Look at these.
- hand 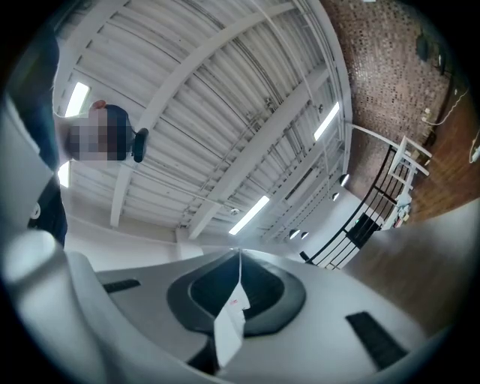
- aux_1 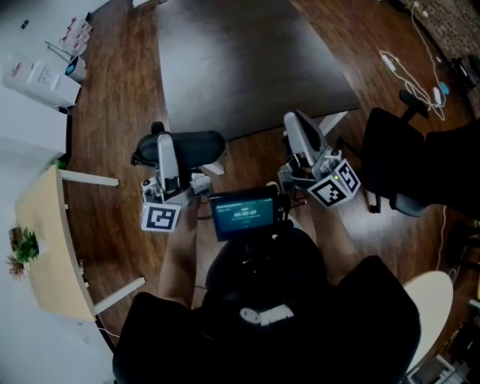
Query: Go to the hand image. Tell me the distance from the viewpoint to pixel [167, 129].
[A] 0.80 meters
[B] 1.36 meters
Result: B
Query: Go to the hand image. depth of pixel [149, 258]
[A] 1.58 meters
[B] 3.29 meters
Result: A
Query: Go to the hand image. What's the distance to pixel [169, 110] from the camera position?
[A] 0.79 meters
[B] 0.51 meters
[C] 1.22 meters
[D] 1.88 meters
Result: C
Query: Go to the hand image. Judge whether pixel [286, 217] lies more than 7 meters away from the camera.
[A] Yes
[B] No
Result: B
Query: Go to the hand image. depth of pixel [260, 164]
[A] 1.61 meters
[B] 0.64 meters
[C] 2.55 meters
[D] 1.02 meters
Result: C
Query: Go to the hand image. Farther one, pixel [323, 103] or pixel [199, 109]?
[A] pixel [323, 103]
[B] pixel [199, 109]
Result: A
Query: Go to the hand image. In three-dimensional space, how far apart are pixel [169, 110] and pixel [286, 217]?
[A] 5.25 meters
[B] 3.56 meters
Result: A
